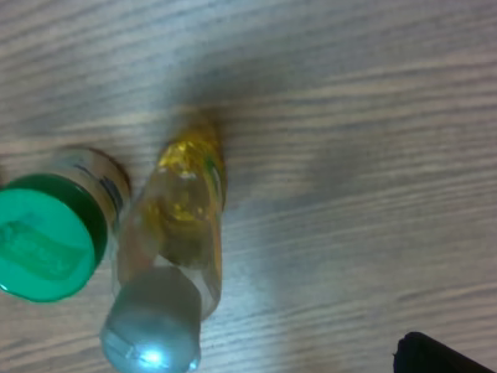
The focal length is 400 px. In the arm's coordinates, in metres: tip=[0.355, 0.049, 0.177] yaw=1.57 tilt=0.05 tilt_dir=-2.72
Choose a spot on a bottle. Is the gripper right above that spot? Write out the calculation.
Bottle: pixel (167, 260)
Spot straight below the gripper: (210, 200)
Error right in the picture ≈ -0.014 m
Error up in the picture ≈ -0.003 m
Picture right, in the arm's axes = (cos(yaw), sin(yaw)) = (cos(1.57), sin(1.57)) = (0.001, 1.000)
Picture up, in the arm's axes = (-sin(yaw), cos(yaw)) = (-1.000, 0.001)
Move = error right · picture right + error up · picture up = -0.014 · (0.001, 1.000) + (-0.003) · (-1.000, 0.001) = (0.003, -0.014) m
Goal = tip + move = (0.355, 0.049) + (0.003, -0.014) = (0.358, 0.035) m
Distance to move = √(0.003² + (-0.014)²) = 0.014 m
Lined up (within 0.02 m)? 0.014 < 0.02, so yes
